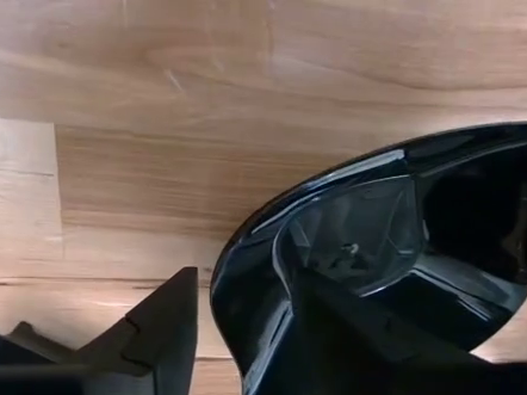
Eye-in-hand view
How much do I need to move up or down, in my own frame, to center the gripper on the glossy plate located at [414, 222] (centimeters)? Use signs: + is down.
-1.6
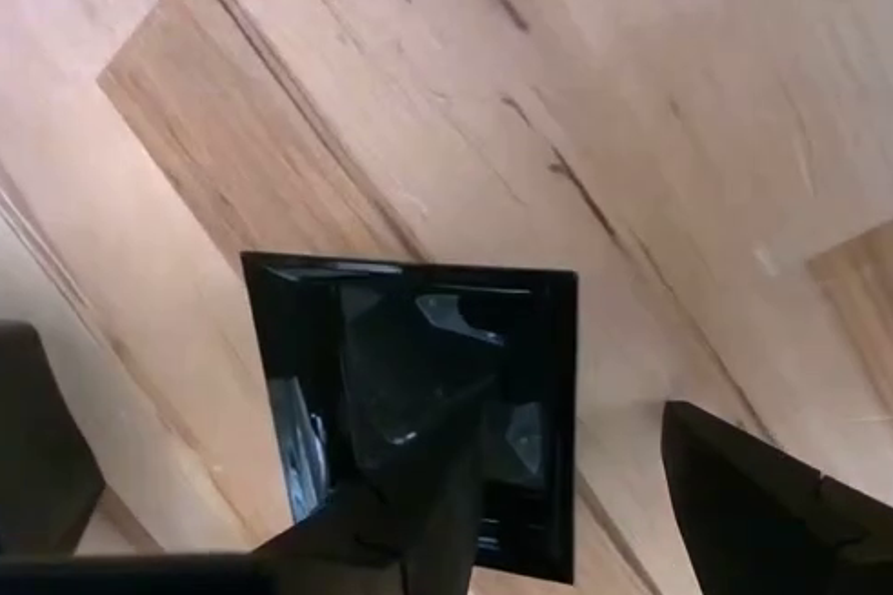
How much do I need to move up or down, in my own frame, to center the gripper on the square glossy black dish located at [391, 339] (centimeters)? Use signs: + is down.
-1.1
